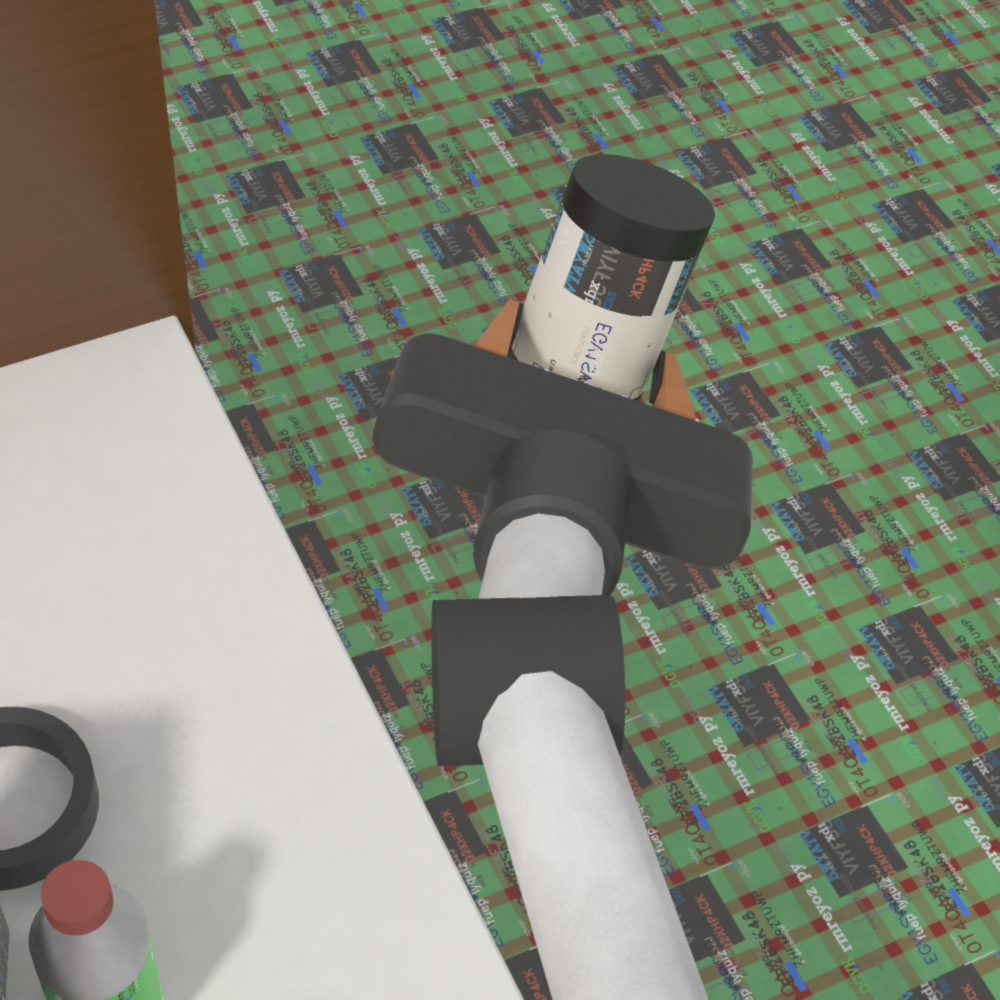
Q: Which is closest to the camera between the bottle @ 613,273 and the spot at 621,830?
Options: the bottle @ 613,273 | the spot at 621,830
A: the spot at 621,830
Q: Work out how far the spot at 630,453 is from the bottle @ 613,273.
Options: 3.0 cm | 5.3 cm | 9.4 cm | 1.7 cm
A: 9.4 cm
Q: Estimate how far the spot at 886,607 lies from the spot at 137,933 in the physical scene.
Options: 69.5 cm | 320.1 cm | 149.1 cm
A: 149.1 cm
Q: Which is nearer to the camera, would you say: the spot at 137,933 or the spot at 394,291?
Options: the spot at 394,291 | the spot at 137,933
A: the spot at 137,933
